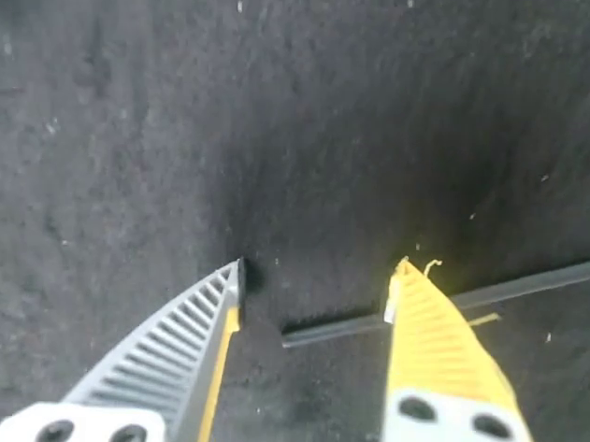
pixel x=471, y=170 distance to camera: 0.123 m
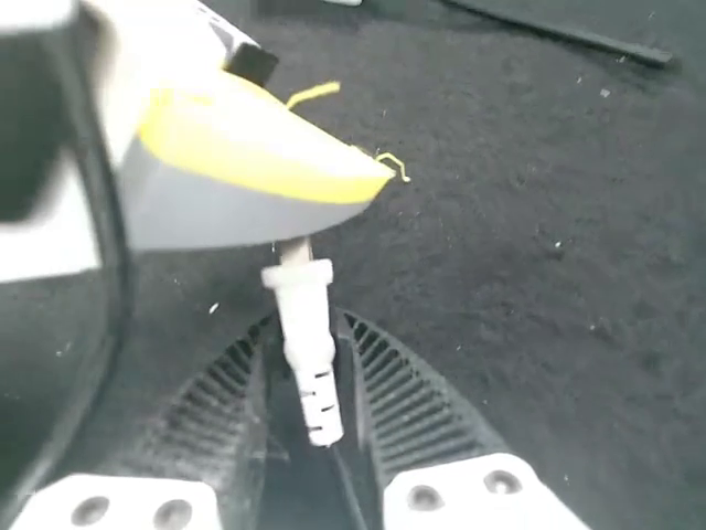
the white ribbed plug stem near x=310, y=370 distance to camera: 0.116 m
